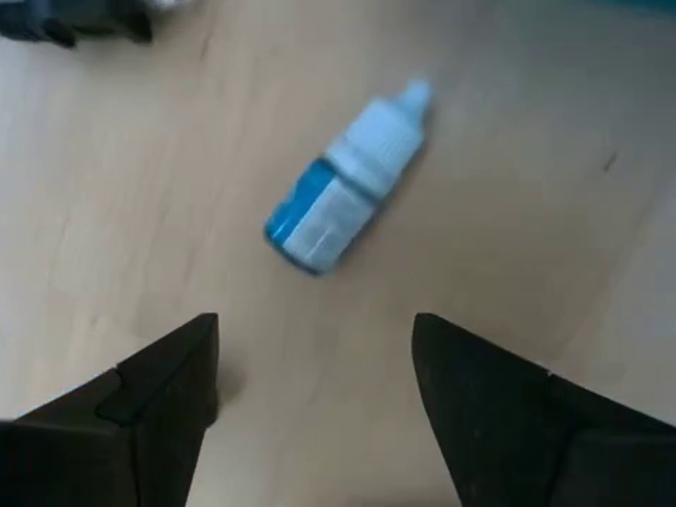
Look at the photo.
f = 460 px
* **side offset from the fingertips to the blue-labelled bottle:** Right: 0.5 cm.
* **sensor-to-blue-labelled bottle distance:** 9.9 cm.
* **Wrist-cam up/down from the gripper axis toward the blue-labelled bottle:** Up.
